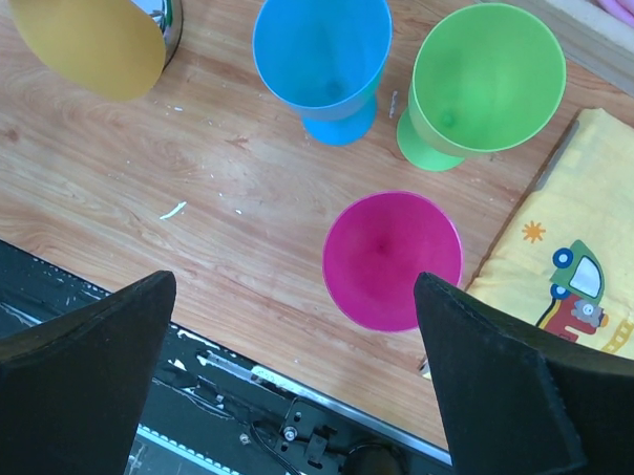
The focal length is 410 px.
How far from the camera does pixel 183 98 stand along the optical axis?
42.0 cm

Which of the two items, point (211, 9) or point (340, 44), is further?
point (211, 9)

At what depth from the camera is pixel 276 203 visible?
0.41 metres

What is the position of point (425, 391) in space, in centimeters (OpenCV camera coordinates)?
(10.8, 15.3, 40.8)

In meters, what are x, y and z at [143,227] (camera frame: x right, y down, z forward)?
(-0.186, -0.011, 0.433)

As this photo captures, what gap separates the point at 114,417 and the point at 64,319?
3.0cm

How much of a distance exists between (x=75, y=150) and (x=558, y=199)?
490mm

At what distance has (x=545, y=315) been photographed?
1.239ft

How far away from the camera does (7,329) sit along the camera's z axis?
0.45 meters

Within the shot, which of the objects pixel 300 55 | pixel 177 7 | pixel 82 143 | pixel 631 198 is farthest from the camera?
pixel 82 143

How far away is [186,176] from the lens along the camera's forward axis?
16.70 inches

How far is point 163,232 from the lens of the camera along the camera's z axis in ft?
1.41

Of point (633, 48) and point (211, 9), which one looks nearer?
point (633, 48)

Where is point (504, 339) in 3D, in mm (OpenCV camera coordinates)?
(40, 22, 87)

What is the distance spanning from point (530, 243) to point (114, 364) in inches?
14.17

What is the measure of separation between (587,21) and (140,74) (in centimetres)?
36.2

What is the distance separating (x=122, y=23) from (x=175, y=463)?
1.409ft

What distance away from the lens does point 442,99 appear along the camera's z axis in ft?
1.06

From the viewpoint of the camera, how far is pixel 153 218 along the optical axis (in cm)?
43.1

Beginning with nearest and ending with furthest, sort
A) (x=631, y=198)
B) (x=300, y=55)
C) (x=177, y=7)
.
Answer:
(x=300, y=55), (x=631, y=198), (x=177, y=7)

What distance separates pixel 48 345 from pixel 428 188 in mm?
361

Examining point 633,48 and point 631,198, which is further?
point 631,198

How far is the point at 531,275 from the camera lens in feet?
1.22
